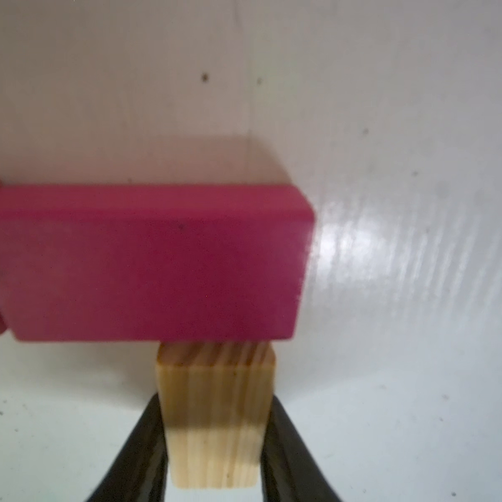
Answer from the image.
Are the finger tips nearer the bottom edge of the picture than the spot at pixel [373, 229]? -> yes
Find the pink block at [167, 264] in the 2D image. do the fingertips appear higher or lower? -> lower
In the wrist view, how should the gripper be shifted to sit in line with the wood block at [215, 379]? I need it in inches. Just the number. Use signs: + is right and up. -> [+0.0, +1.2]
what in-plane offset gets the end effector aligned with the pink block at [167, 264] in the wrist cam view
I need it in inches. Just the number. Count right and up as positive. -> [-0.3, +2.5]
